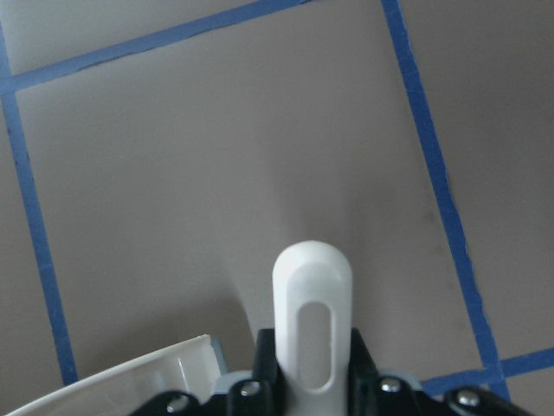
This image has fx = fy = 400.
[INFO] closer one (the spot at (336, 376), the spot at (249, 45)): the spot at (336, 376)
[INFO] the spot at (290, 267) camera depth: 0.14 m
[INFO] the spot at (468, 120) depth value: 0.23 m
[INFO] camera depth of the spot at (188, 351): 0.23 m
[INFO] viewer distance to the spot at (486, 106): 0.23 m
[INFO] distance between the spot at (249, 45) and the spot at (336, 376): 0.19 m
